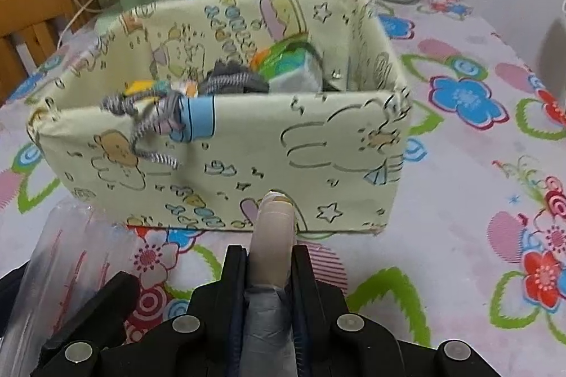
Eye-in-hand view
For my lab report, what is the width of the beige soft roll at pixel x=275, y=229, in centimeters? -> approximately 1.4 centimeters
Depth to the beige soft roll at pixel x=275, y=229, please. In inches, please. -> approximately 4.5 inches
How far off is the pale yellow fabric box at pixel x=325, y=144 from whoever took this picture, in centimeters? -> approximately 14.7 centimeters
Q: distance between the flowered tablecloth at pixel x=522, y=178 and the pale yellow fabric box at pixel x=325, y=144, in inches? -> approximately 7.1 inches
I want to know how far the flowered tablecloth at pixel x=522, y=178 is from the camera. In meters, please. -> approximately 0.209 meters
